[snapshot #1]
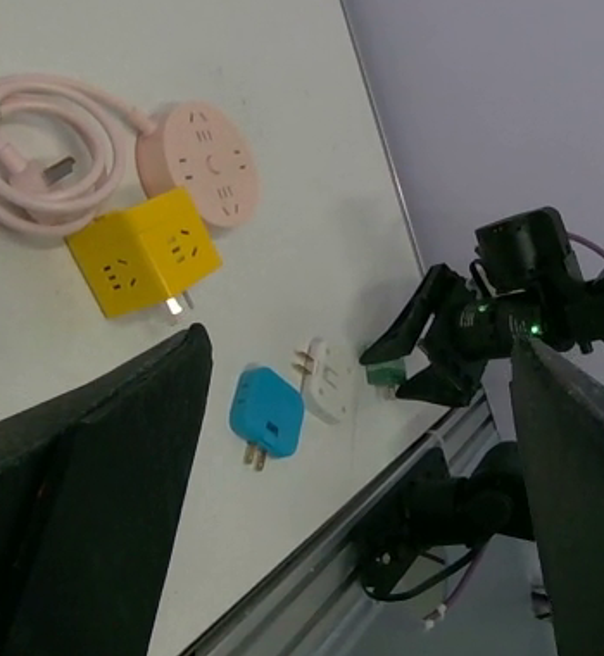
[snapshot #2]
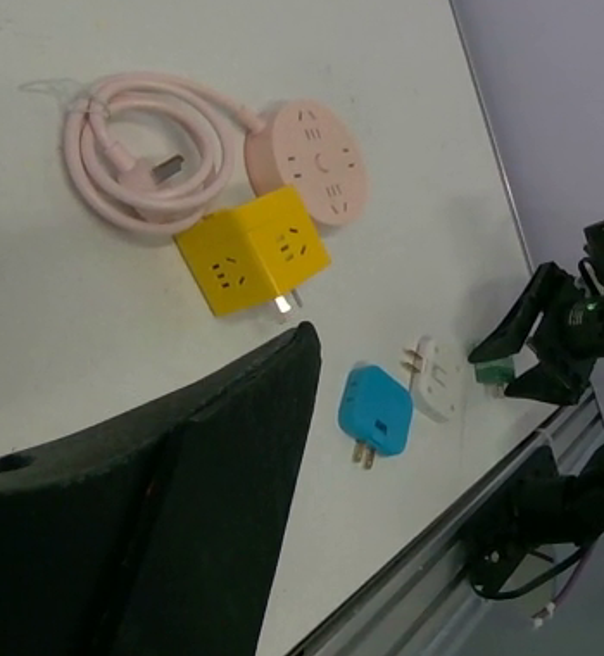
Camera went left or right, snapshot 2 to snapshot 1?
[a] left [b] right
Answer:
[b] right
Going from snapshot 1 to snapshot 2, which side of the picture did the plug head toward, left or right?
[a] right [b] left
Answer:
[a] right
